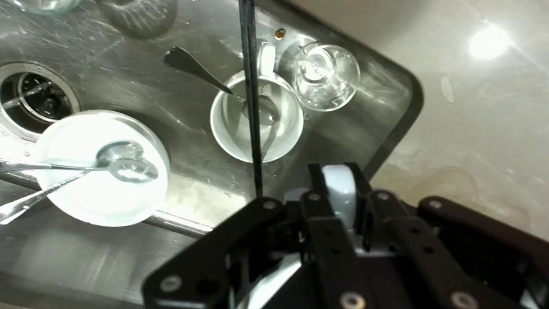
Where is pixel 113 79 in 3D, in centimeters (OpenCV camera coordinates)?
(-21.8, -10.2, 42.2)

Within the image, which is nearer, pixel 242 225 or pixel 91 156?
pixel 242 225

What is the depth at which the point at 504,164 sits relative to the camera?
29.2 cm

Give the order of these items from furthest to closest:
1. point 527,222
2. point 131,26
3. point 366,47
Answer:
point 131,26 → point 527,222 → point 366,47

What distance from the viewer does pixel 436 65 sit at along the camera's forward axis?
0.24 metres

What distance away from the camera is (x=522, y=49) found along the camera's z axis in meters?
0.24

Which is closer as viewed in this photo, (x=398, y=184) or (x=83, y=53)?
(x=398, y=184)

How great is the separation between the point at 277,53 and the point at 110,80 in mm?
227

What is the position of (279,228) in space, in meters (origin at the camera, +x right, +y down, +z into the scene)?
(0.001, 0.028, 0.118)

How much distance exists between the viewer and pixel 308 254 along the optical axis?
104mm

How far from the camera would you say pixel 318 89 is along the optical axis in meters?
0.43

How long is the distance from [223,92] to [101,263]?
33.8cm

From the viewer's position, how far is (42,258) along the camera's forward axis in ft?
1.54

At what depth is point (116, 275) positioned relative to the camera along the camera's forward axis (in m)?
0.49

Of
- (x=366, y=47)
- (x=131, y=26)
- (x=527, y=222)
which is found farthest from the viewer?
(x=131, y=26)

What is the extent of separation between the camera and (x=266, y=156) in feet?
1.31

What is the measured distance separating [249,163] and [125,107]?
196 mm

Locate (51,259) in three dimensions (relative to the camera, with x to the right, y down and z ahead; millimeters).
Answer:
(-338, 156, 472)

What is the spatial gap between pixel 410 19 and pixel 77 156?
0.41 metres

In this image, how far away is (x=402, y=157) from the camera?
282 mm

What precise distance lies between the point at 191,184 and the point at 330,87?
0.861ft
